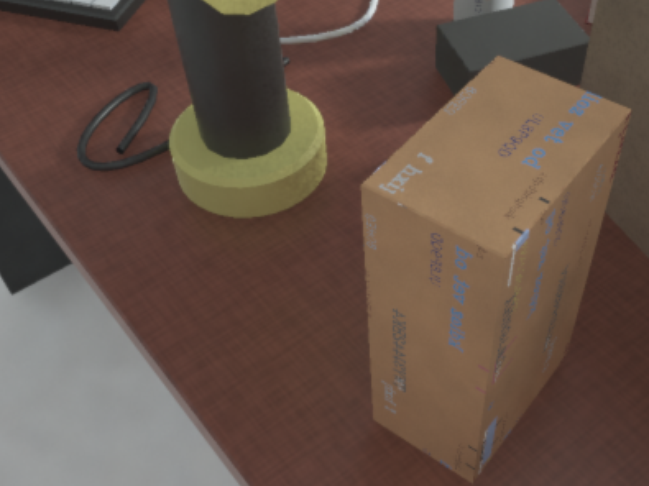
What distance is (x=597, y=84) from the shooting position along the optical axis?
1.646ft

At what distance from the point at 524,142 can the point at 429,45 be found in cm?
36.2

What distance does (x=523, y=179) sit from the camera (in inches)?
12.41

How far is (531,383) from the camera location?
1.399ft

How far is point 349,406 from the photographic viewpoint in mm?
458

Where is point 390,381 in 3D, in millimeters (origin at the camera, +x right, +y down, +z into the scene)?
(32, 68, 409)

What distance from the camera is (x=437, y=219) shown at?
1.000 feet

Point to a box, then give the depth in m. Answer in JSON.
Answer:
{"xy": [513, 38], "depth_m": 0.607}

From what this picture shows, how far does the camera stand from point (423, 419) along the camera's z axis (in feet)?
1.35

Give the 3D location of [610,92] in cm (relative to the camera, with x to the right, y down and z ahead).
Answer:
(16.8, -8.8, 49.2)

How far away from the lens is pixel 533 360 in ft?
1.33

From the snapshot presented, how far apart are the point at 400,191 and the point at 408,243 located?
22mm

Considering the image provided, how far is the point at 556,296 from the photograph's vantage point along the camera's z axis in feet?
1.25
